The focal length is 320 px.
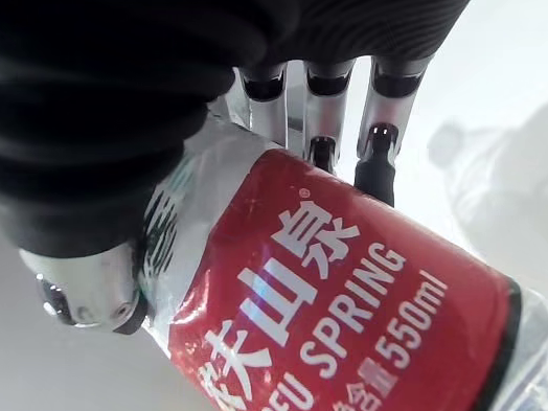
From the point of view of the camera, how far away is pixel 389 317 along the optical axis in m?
0.067

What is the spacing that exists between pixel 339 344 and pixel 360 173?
0.261 ft

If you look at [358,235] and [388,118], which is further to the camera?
[388,118]

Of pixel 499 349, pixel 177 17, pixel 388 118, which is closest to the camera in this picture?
pixel 177 17

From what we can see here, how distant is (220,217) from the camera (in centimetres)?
7.9

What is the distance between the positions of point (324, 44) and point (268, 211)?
40 mm

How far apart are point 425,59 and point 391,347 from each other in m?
0.074

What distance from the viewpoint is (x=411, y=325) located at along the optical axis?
0.217 feet

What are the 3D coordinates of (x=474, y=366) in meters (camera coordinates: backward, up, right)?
(-0.062, -0.032, 0.040)

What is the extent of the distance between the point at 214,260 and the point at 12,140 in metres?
0.045

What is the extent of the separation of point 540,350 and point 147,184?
86 mm

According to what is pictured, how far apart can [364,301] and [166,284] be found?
0.159ft

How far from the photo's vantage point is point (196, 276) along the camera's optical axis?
0.077 metres

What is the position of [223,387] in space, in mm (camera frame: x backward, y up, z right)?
(-72, -42, -12)

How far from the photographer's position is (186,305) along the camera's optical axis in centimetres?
7.7

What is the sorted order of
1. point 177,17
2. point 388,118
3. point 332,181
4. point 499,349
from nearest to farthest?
point 177,17 < point 499,349 < point 332,181 < point 388,118

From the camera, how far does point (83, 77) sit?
0.041m

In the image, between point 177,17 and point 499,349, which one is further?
point 499,349

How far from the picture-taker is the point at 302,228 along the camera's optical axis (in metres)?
0.076

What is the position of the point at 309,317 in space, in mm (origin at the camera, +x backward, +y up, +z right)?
(-68, -24, 8)

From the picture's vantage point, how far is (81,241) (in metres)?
0.061

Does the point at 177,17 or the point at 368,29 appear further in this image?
the point at 368,29

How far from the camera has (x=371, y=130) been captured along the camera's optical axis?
12.9 centimetres
